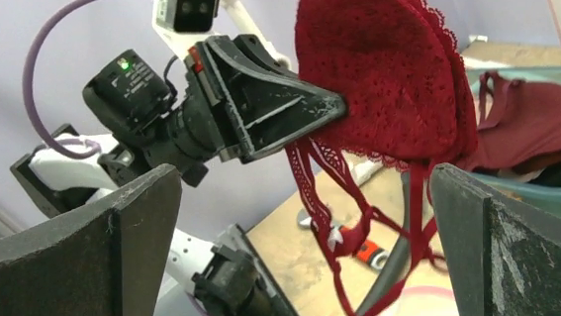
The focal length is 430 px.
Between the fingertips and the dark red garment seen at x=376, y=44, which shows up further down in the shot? The fingertips are further down in the shot.
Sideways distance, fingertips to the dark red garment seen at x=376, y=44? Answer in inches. About 1.5 in right.
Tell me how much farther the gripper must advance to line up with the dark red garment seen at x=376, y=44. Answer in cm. 10.5 cm ahead.
